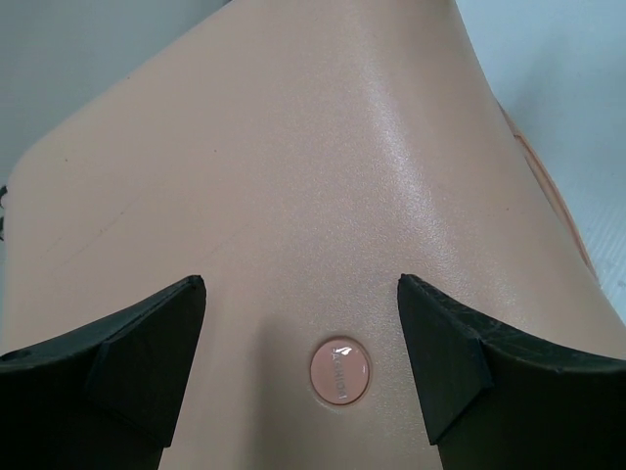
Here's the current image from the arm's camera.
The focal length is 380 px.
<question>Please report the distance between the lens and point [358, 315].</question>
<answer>16 cm</answer>
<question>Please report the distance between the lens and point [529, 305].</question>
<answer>14 cm</answer>
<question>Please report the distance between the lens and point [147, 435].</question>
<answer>10 cm</answer>
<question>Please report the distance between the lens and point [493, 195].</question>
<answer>16 cm</answer>
